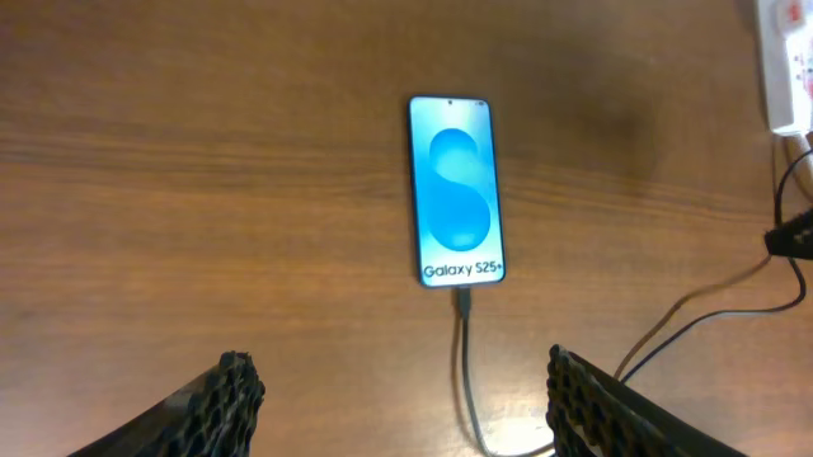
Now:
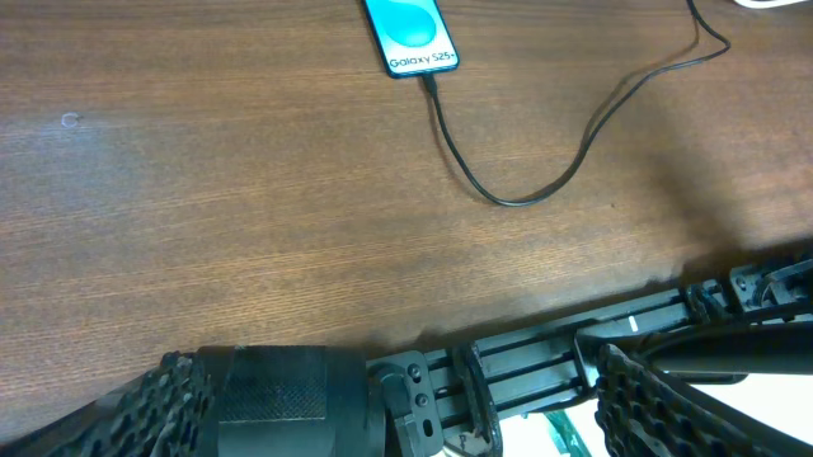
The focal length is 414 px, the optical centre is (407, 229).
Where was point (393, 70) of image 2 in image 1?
[426, 281]
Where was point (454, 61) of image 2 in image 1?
[498, 275]
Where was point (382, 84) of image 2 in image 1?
[409, 293]
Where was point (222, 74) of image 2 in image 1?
[219, 263]
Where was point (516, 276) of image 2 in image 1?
out of view
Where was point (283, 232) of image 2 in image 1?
out of view
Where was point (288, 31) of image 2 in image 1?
[312, 206]
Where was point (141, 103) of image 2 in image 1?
[109, 298]
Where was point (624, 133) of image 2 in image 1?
[658, 375]
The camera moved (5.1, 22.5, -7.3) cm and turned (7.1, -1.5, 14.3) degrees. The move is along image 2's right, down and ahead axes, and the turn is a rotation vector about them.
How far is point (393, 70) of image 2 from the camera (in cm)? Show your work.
In image 1: (426, 281)
Lens distortion: small
Corrected for the turn = (426, 281) rotated by (-7.1, 1.5, -14.3) degrees = (456, 326)
Disparity in y = 326 - 70 = 256 px
Pixels from centre = 326 - 229 = 97 px
Depth = (focal length * move down - pixels from centre * move ahead) / disparity = (414 * 22.5 - 97 * (-7.3)) / 256 = (9315 - (-708.1)) / 256 = 10023.1 / 256 = 39.2 cm
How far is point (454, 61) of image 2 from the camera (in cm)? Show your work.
In image 1: (498, 275)
Lens distortion: small
Corrected for the turn = (498, 275) rotated by (-7.1, 1.5, -14.3) degrees = (526, 302)
Disparity in y = 302 - 61 = 241 px
Pixels from centre = 302 - 229 = 73 px
Depth = (focal length * move down - pixels from centre * move ahead) / disparity = (414 * 22.5 - 73 * (-7.3)) / 241 = (9315 - (-532.9)) / 241 = 9847.9 / 241 = 40.9 cm
